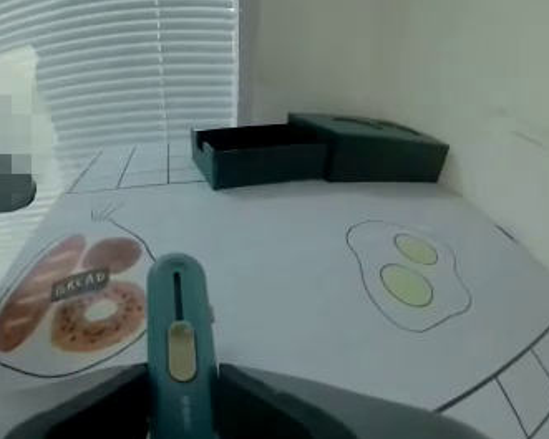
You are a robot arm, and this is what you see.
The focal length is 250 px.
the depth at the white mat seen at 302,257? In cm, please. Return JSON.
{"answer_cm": 20.8}

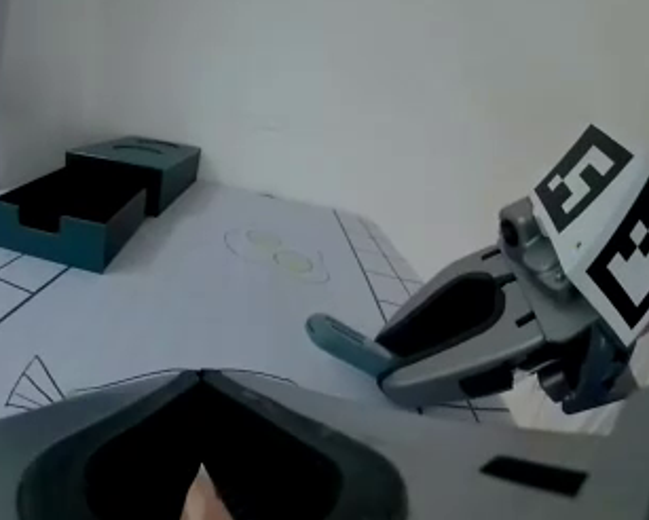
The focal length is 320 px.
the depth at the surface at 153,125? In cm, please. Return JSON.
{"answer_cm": 50.5}

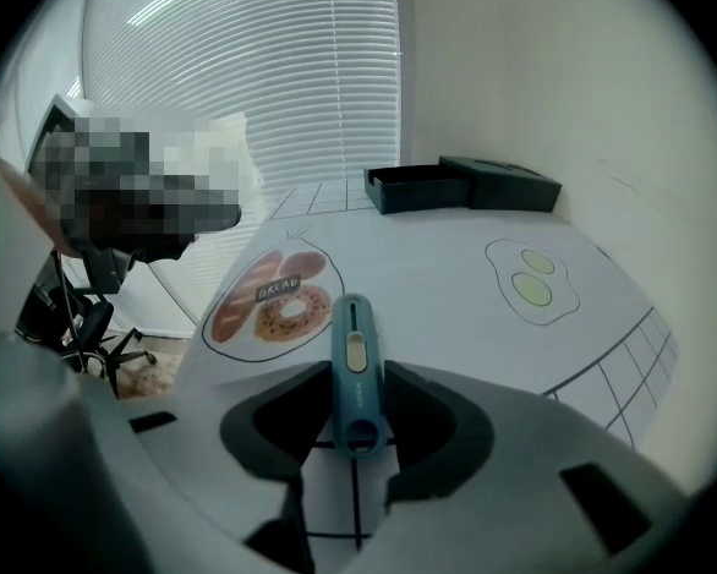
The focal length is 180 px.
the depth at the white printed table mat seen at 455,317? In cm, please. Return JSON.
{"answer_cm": 13.5}

